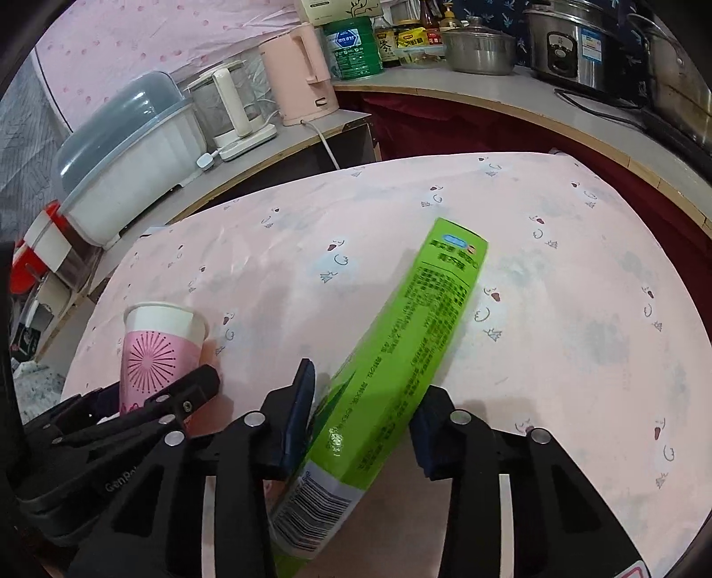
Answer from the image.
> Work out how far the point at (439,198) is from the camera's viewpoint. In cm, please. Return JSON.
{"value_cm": 20.1}
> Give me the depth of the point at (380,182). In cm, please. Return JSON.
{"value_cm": 23.4}
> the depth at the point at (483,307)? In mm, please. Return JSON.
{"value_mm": 138}
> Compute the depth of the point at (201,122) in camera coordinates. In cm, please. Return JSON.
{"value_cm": 46.0}
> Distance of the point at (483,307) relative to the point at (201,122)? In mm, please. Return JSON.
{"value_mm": 674}
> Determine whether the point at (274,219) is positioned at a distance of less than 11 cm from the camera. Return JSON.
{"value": false}
